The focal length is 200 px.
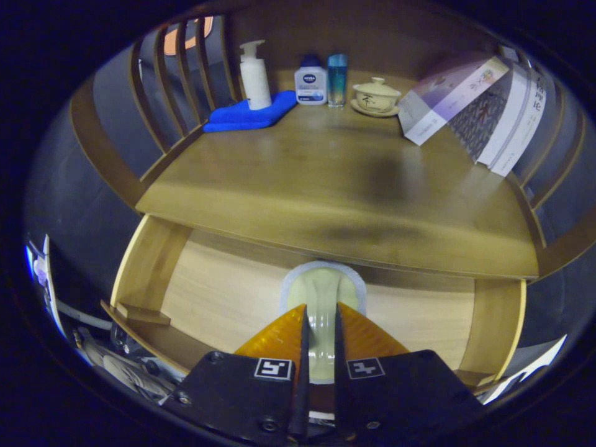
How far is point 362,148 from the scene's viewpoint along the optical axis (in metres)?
0.22

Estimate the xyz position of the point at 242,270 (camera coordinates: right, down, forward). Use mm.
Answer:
(-81, 76, 270)

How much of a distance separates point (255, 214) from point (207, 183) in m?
0.09

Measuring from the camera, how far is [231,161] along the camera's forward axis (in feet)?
0.77

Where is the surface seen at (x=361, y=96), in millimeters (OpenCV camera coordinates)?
(94, -242, 252)

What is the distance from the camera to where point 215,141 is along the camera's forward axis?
28.0 cm

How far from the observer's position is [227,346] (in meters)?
0.20

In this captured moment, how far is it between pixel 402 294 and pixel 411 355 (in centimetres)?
18.1

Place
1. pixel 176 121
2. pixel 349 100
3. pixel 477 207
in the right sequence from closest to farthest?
pixel 477 207
pixel 176 121
pixel 349 100

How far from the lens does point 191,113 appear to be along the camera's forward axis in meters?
0.27

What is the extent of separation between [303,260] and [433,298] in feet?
0.61

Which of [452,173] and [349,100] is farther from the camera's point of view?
[349,100]

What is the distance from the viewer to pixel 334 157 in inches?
8.51

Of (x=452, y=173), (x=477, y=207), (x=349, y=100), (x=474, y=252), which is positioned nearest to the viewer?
(x=474, y=252)

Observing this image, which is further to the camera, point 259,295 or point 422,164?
point 259,295

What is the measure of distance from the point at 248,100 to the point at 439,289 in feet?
1.56

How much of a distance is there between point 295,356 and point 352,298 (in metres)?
0.08

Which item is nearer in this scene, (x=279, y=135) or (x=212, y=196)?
(x=212, y=196)

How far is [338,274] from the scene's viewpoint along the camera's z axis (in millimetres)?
151

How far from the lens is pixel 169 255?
274 millimetres

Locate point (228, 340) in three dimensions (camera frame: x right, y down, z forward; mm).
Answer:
(-99, 174, 208)

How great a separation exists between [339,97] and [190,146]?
0.29 meters

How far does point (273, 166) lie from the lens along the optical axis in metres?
0.22
